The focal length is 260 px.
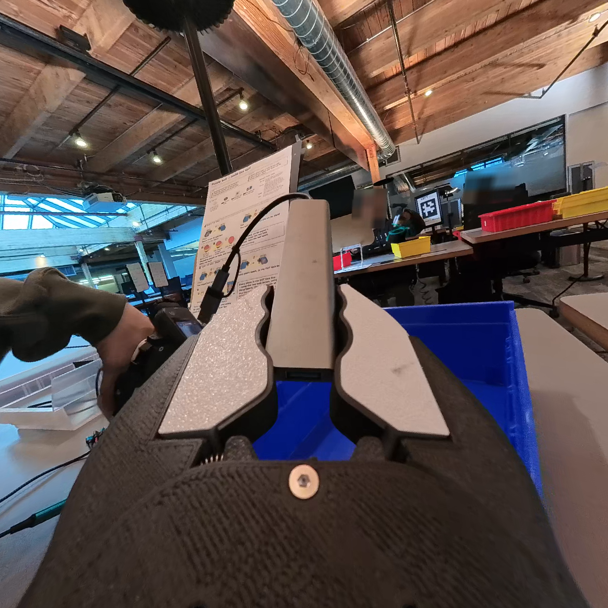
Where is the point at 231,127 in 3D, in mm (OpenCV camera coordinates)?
(-1124, -2759, 3979)

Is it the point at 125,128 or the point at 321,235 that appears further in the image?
the point at 125,128

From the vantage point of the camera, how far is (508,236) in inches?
51.77

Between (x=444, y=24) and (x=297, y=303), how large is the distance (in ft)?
15.87

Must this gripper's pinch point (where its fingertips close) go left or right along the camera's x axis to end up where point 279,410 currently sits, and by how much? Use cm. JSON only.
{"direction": "left", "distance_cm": 2.7}

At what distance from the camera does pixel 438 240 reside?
2.53 meters

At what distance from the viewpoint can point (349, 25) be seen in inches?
123.13

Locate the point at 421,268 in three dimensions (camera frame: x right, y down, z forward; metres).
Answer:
(0.736, -0.221, 1.600)

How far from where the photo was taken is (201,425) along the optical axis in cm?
6.4

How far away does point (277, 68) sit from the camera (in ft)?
8.62

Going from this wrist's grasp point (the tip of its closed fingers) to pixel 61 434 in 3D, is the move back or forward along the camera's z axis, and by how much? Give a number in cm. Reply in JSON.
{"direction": "forward", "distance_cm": 29.9}

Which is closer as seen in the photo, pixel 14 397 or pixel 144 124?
pixel 14 397

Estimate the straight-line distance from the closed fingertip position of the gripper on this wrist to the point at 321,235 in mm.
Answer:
34

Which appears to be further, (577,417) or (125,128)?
(125,128)

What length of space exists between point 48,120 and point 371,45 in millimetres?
4506

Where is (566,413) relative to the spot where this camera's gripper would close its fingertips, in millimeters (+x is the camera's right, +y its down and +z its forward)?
(255, 114, 103)

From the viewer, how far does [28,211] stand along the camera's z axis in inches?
195.83

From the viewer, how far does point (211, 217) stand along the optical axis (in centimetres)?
70.5

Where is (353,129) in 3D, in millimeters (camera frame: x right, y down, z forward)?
(934, -3263, 4775)

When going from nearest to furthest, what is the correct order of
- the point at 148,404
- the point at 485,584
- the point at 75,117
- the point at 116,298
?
the point at 485,584
the point at 148,404
the point at 116,298
the point at 75,117

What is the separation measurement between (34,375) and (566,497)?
2.801ft

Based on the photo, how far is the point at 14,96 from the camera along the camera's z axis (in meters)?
2.98

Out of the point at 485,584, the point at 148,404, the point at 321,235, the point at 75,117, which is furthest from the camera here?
the point at 75,117

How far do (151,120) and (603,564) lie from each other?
533.6cm

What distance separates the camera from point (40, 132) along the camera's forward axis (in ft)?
12.07

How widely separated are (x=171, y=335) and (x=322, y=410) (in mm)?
204

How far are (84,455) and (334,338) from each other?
1.532 ft
